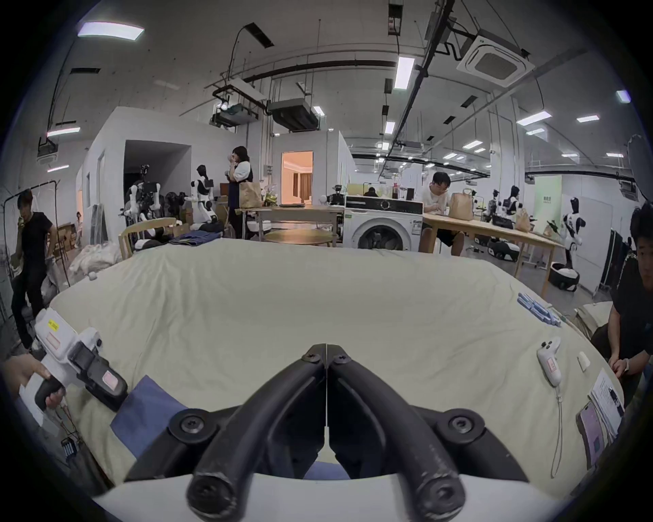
The spot at pixel (x=326, y=266) and the spot at pixel (x=285, y=190): distance? Report lengths in centimeters. Around 638.1cm
Estimate the real-world distance between the spot at pixel (x=275, y=111) and the spot at pixel (x=292, y=296). Report lengths in centimeters. Around 568.8cm
Identify whichever of the spot at pixel (x=292, y=296) and the spot at pixel (x=431, y=389) lies farther from the camera. The spot at pixel (x=292, y=296)
What's the as-the-crow-flies distance from the spot at pixel (x=230, y=130) to the spot at pixel (x=431, y=389)? Report lengths in centimeters. Around 737.3cm
Along the viewing direction, how far away is the spot at pixel (x=326, y=266)? Report lengths in centimeters. Around 73.0cm
Does the spot at pixel (x=285, y=190) sit beyond the 1200cm mark from the camera? No
